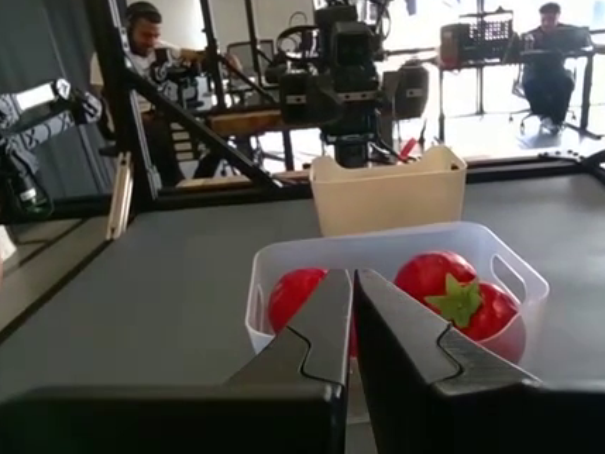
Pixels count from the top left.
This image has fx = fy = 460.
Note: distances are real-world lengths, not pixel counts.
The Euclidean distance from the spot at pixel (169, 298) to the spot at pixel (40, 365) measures 13 cm.
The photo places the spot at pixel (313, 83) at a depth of 54 cm.
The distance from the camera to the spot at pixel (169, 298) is 50 cm.
